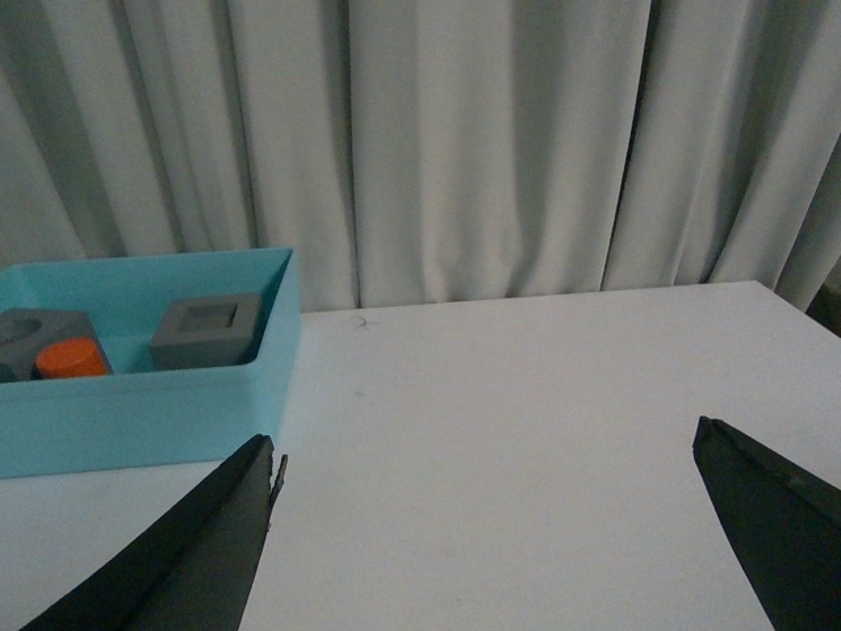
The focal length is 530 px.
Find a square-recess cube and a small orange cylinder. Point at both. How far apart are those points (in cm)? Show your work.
Square-recess cube: pixel (205, 331), depth ≈ 48.6 cm
Small orange cylinder: pixel (68, 358), depth ≈ 45.8 cm
Offset in the image plane ≈ 11.3 cm
Depth offset = 48.6 − 45.8 = 2.8 cm
Straight-line distance = √(offset in the image plane² + depth offset²) = √(11.3² + 2.8²) = 11.6 cm
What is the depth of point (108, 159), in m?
0.541
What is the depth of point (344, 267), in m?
0.660
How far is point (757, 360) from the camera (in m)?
0.576
